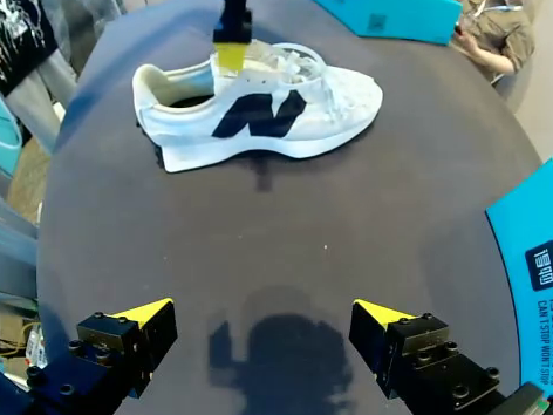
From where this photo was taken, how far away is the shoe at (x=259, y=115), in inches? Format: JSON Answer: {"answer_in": 9.2}
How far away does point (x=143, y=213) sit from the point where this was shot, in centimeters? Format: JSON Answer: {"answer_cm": 25.9}
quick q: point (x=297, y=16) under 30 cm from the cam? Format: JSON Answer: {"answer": false}
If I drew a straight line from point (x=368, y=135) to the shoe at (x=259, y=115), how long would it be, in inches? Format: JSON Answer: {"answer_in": 6.0}
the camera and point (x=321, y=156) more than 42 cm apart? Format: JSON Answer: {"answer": false}
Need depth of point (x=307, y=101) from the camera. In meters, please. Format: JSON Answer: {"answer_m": 0.241}
